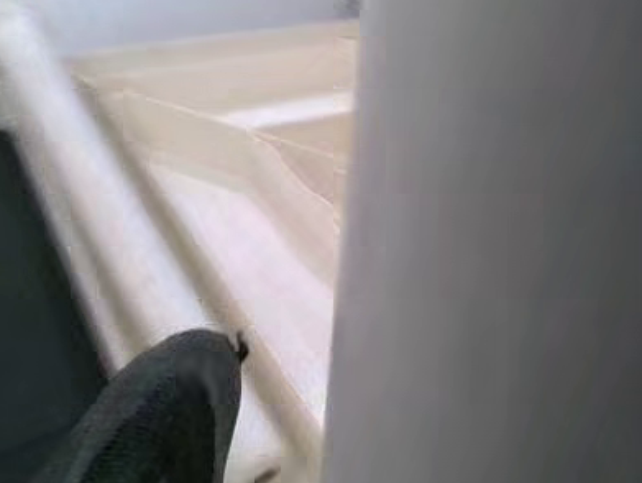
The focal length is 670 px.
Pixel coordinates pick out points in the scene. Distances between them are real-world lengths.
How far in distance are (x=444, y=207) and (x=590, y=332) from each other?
1.6cm

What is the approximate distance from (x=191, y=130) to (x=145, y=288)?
0.517 ft

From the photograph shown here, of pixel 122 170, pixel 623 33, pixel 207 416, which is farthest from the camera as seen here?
pixel 122 170

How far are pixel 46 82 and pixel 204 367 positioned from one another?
0.295m

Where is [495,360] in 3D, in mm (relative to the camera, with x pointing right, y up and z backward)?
(15, -10, -57)

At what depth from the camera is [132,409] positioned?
72 mm

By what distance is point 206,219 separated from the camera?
0.315 metres

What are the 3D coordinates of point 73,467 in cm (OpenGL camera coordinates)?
(-2.4, -2.2, -6.5)

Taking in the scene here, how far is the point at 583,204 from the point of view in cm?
5.1

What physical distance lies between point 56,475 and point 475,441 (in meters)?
0.040

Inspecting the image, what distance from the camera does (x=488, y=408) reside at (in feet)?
0.194

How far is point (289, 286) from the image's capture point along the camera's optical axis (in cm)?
28.4

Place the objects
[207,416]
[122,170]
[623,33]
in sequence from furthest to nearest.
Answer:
1. [122,170]
2. [207,416]
3. [623,33]

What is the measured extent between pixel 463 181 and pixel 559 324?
0.014 meters

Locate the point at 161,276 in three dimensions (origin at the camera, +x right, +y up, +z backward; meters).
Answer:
(-0.058, -0.013, -0.247)

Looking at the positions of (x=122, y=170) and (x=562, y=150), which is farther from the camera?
(x=122, y=170)

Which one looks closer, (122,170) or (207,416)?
(207,416)

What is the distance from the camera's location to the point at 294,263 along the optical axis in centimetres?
29.8

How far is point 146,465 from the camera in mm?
68

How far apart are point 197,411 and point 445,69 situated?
0.165ft

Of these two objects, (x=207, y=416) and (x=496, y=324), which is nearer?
(x=496, y=324)

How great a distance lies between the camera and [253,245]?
307 millimetres

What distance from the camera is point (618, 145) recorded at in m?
0.048
